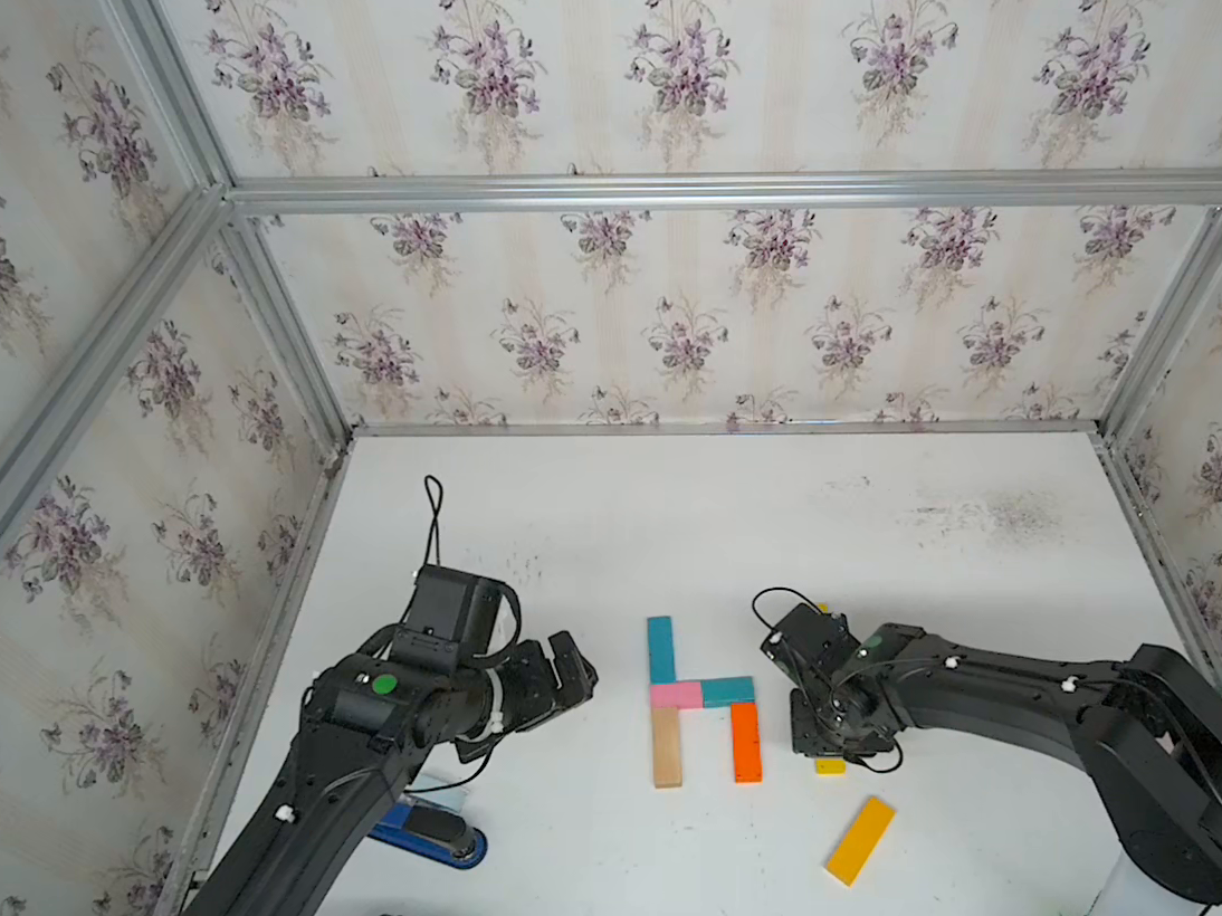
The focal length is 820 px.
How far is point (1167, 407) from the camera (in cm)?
117.4
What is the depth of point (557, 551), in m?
1.085
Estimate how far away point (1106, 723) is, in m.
0.481
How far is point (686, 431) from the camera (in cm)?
124.6
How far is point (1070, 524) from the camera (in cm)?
112.6
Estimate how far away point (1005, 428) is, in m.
1.271
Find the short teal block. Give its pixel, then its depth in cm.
(718, 693), 94.2 cm
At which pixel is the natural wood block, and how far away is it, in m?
(666, 732), 0.916 m
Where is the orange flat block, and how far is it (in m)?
(747, 767), 0.891 m
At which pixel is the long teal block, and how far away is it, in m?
(662, 669), 0.969 m
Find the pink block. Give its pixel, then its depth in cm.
(680, 695), 94.2 cm
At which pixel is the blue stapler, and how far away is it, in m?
(440, 837), 0.804 m
